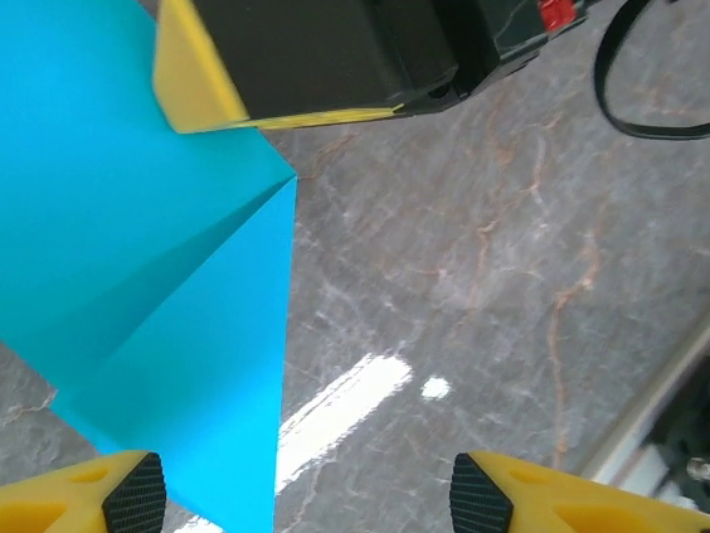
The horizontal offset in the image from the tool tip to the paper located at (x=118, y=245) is 5 centimetres left.
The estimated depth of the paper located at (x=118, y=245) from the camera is 13 centimetres.
